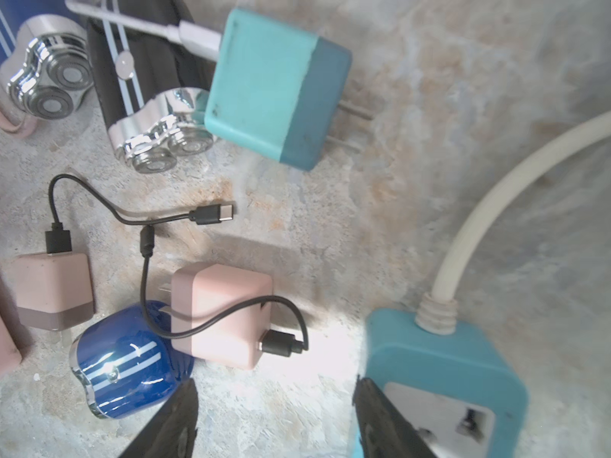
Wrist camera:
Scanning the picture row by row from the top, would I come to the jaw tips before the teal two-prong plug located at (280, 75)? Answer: no
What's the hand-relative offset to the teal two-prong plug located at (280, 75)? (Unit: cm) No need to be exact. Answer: 0 right / 10 up / 4 forward
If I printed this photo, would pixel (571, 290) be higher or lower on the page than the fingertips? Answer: higher
